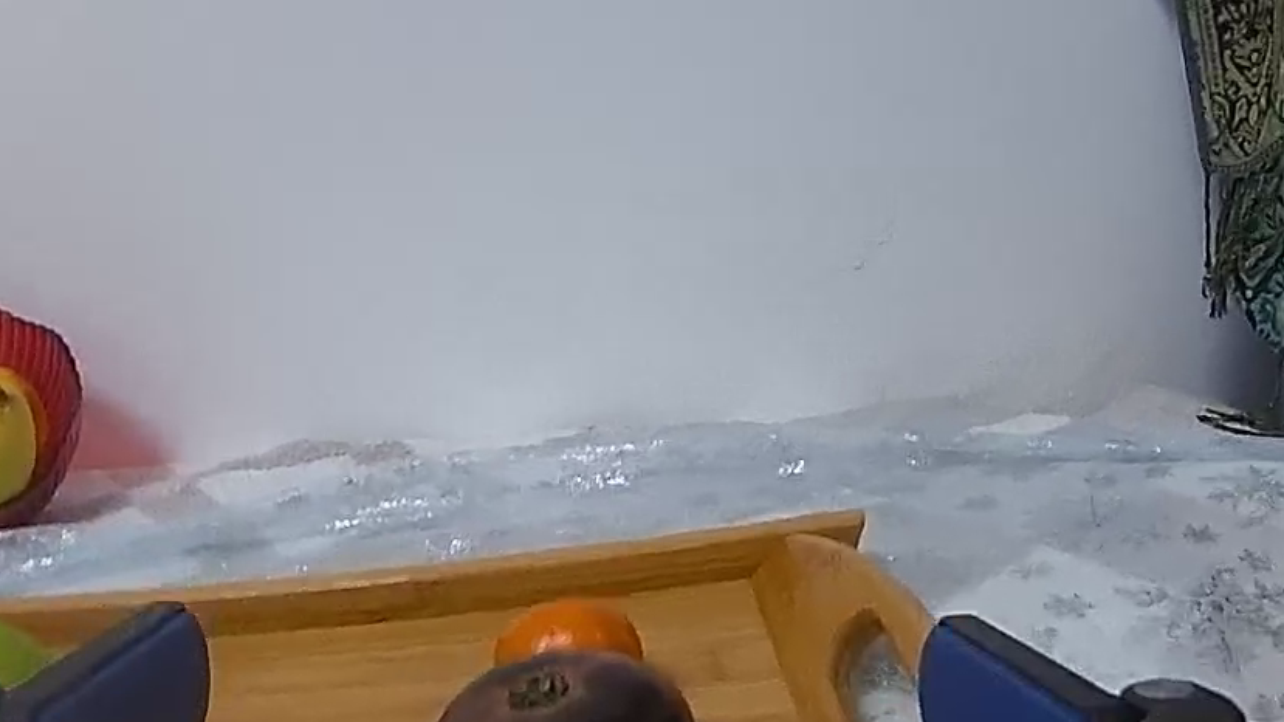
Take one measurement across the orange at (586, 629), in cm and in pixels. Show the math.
True span ≈ 3.8 cm
Opposite edges: (503, 633), (636, 628)
Span in the image = √((636 − 503)² + (633 − 628)²) = 133 px
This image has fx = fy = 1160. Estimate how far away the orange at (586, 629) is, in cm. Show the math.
Depth = focal length × true span ÷ span in the image = 1160 × 3.8 ÷ 133 = 33.1 cm
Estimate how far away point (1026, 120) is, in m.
0.67
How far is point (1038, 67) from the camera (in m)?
0.67
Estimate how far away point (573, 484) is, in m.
0.55
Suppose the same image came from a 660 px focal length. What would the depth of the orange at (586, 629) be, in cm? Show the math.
Depth = focal length × true span ÷ span in the image = 660 × 3.8 ÷ 133 = 18.9 cm
